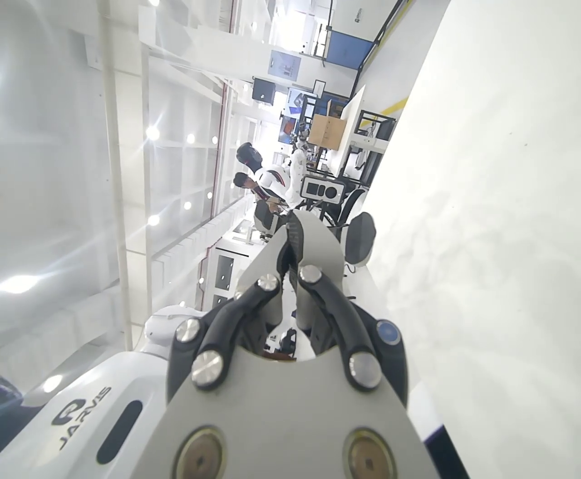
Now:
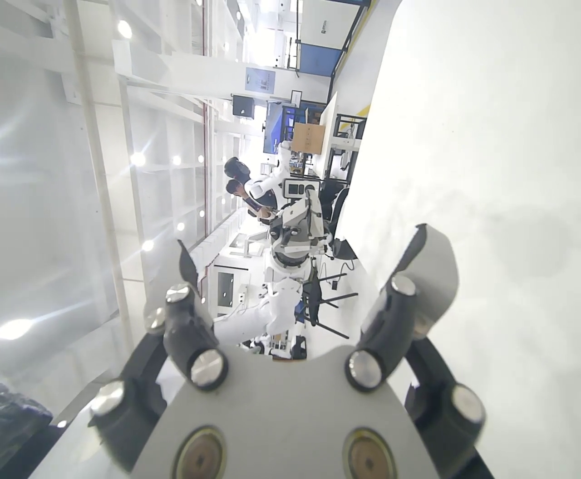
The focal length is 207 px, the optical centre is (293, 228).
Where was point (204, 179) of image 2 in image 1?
[215, 161]
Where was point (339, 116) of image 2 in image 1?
[363, 112]
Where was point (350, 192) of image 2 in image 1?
[368, 196]
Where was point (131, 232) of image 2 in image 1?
[139, 205]
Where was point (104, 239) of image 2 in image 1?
[111, 209]
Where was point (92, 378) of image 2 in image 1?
[88, 340]
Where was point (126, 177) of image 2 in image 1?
[139, 149]
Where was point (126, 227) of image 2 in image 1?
[134, 200]
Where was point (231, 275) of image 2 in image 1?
[232, 259]
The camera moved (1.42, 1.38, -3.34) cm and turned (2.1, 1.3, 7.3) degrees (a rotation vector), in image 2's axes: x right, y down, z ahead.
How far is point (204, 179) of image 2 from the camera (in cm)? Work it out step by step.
Match in image 1: (215, 161)
Lens distortion: small
Without the rotation = (215, 161) rotated by (-2.1, -1.3, -7.3) degrees = (203, 179)
Shift in x = 203 − 204 = -1 px, too small to triangulate
Depth ≈ 532.7 cm
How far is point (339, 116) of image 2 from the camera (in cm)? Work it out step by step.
Match in image 1: (363, 112)
Lens distortion: small
Without the rotation = (363, 112) rotated by (-2.1, -1.3, -7.3) degrees = (342, 115)
Shift in x = 342 − 339 = 3 px, too small to triangulate
Depth ≈ 211.4 cm
